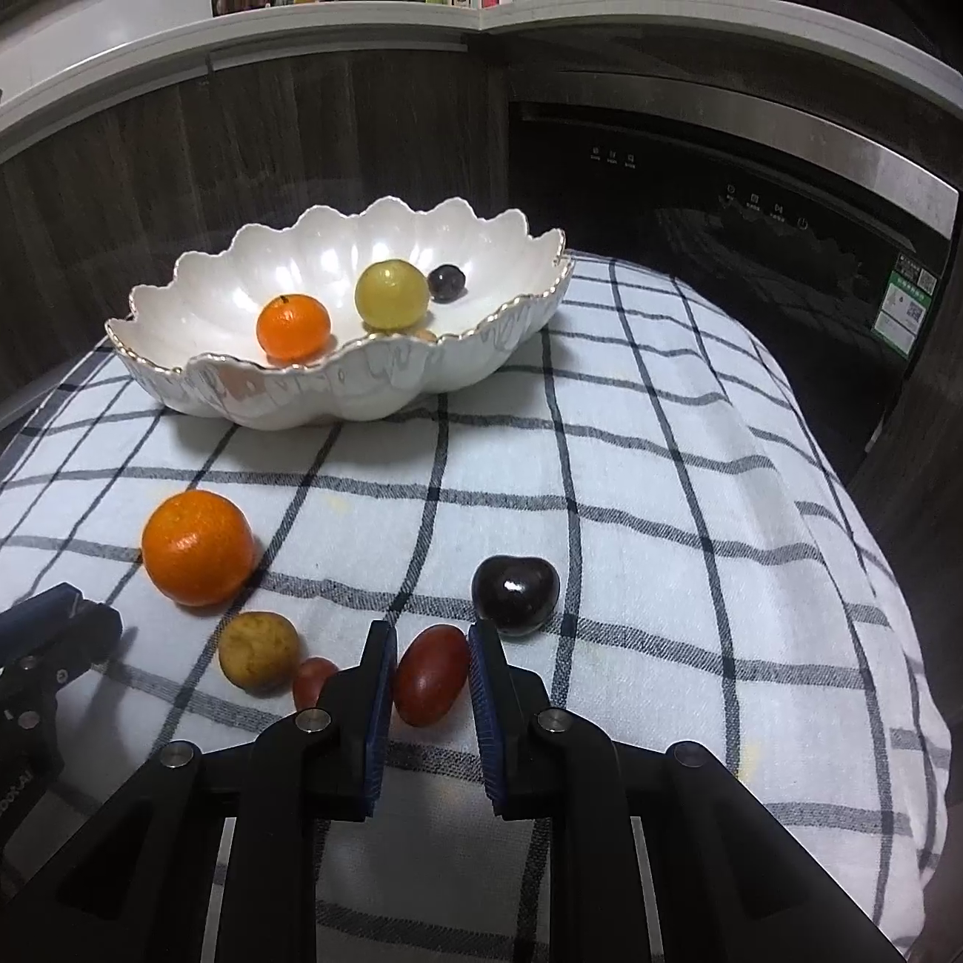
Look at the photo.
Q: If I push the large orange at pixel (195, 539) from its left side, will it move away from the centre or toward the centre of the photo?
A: toward the centre
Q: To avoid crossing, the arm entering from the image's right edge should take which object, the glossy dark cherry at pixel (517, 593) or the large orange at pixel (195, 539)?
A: the glossy dark cherry
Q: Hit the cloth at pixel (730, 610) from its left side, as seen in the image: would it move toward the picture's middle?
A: no
